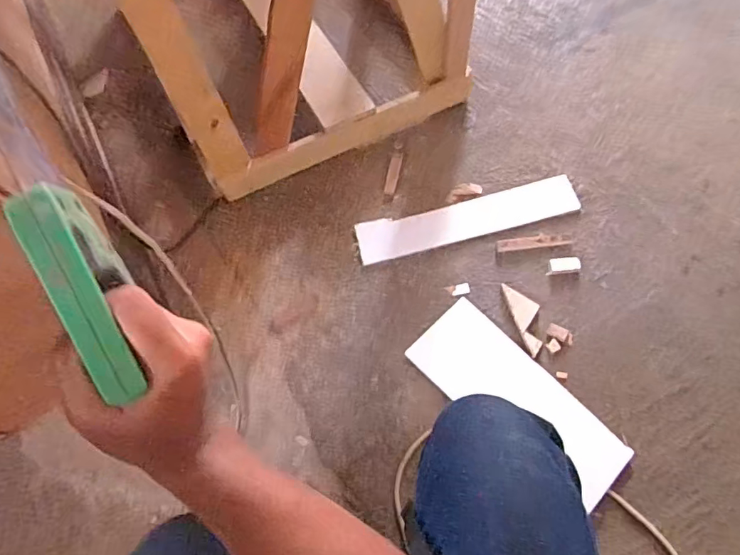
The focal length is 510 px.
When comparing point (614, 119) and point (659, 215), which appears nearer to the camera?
point (659, 215)

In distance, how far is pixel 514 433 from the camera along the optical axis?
59.3 cm

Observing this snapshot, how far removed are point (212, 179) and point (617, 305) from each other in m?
0.85

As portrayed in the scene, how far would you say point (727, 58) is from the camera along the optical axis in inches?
42.80

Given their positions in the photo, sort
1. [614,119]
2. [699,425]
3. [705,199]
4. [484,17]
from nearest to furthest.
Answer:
[699,425] → [705,199] → [614,119] → [484,17]

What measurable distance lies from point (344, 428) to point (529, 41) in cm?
100.6

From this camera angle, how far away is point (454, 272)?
1.00 meters

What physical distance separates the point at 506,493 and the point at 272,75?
767 millimetres

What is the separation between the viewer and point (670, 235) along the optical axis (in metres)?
0.97

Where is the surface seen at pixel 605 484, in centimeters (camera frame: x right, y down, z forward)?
(38.3, 33.7, 79.2)

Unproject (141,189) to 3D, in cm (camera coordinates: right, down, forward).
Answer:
(-47.3, -18.3, 110.9)

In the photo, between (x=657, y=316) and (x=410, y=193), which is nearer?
(x=657, y=316)

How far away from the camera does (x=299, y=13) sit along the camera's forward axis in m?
0.82

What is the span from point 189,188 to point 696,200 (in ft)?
3.44

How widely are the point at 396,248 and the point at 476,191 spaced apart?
21.1cm

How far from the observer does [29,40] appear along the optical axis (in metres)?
0.92

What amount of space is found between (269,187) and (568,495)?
0.83 meters

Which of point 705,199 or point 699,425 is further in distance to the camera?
point 705,199

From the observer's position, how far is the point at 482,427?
2.016 feet

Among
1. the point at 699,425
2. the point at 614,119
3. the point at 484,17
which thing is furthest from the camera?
the point at 484,17

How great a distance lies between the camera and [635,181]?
3.403 ft

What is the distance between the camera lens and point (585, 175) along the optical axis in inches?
41.80

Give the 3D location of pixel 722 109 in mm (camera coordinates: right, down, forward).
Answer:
(779, -371, 1054)
